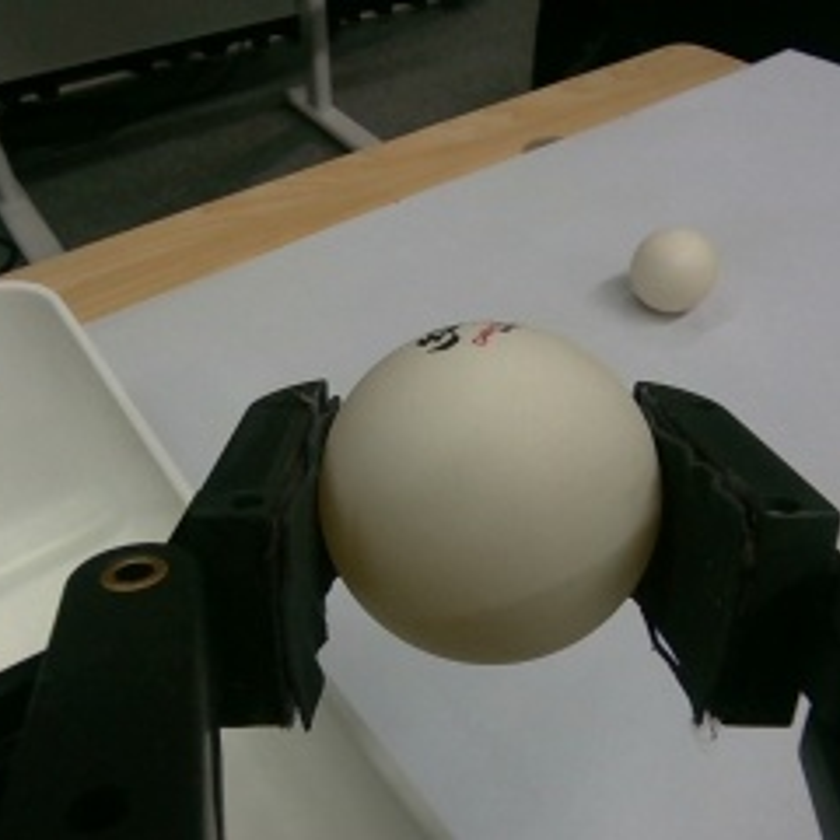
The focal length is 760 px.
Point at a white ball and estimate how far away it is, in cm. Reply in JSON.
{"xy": [673, 260], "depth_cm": 35.1}
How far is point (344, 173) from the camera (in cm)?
50.9
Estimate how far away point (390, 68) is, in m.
2.16
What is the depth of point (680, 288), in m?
0.35
